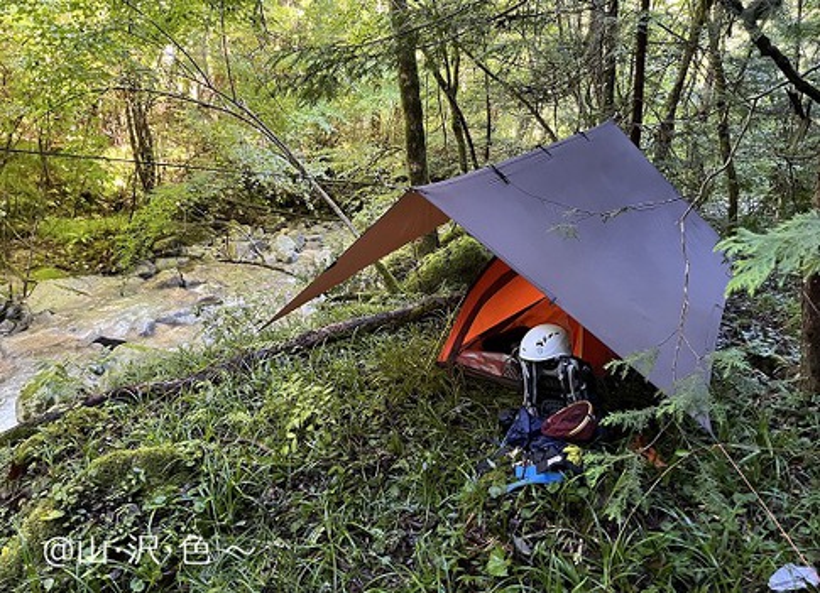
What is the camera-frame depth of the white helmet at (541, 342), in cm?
213.5
